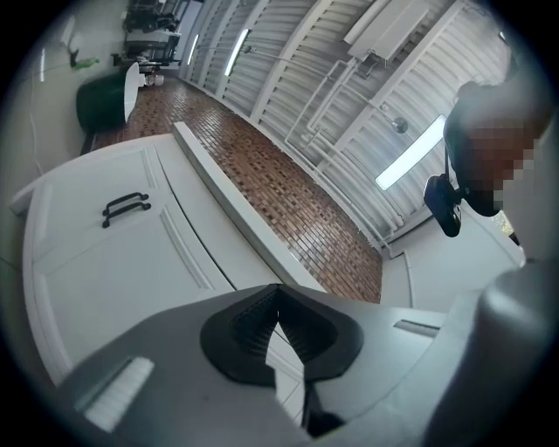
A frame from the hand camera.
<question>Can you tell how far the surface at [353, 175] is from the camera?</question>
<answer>5.9 ft</answer>
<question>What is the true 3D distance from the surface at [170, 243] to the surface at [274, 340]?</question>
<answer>1.0 ft</answer>
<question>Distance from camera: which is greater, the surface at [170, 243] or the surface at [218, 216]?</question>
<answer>the surface at [218, 216]</answer>
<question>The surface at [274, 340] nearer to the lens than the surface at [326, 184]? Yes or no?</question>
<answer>yes</answer>
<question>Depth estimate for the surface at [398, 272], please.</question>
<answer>4.1 ft</answer>
